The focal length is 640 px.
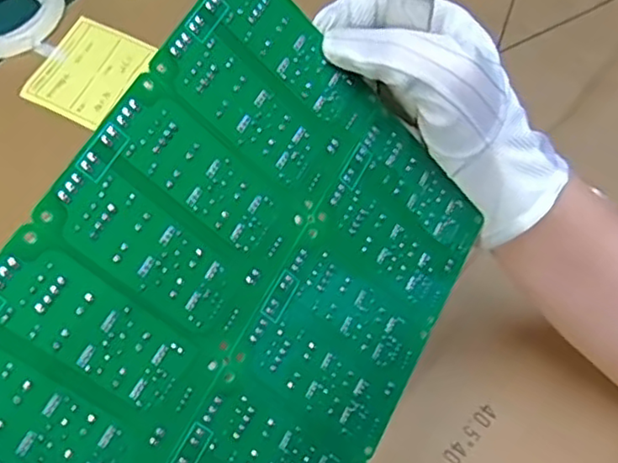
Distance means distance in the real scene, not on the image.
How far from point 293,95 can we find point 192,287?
0.303ft

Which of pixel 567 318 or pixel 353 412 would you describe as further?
pixel 567 318

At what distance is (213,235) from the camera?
0.246 meters

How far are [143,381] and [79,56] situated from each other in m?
0.423

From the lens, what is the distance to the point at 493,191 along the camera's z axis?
313 millimetres

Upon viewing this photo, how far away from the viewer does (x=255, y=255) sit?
25.6 cm

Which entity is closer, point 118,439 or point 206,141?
point 118,439

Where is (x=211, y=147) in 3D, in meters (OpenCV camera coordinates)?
(-0.038, -0.032, 0.249)

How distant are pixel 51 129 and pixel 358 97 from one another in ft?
1.125

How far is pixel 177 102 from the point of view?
24.3 centimetres

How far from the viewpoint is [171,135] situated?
240 millimetres

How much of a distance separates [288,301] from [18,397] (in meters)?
0.108

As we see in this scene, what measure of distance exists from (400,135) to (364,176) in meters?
0.031

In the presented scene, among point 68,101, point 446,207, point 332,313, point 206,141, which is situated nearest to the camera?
point 206,141

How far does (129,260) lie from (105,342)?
0.097 feet

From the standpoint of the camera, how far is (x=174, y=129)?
0.791 feet

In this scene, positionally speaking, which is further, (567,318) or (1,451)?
(567,318)

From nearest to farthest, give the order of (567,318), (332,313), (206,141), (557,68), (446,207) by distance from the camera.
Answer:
(206,141), (332,313), (446,207), (567,318), (557,68)

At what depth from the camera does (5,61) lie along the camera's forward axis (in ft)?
1.855

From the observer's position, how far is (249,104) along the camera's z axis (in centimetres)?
26.0

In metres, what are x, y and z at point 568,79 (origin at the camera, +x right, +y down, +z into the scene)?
(0.245, -0.143, 0.618)

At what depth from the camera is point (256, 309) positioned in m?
0.254

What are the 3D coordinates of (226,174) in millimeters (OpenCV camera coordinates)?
(-32, -22, 252)
